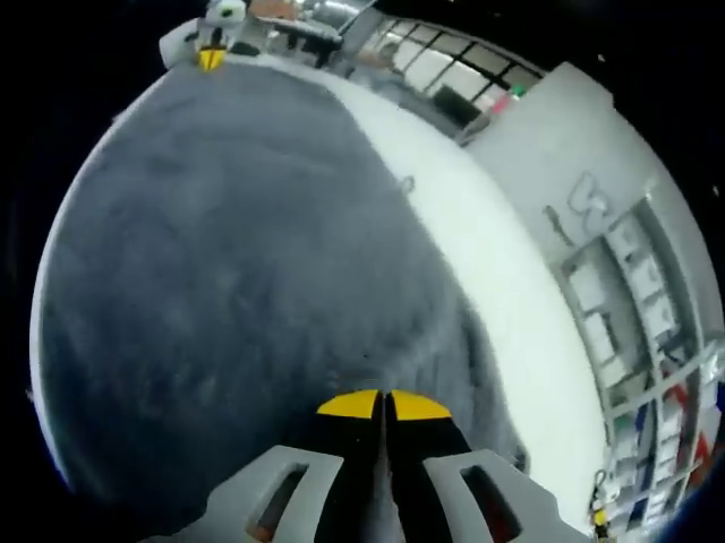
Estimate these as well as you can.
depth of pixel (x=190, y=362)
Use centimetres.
7.4
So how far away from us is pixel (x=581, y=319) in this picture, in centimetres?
152.4
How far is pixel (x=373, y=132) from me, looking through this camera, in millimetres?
349
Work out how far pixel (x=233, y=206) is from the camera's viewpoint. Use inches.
4.9
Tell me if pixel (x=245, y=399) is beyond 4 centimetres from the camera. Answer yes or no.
yes
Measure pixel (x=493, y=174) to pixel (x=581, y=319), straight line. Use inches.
72.6
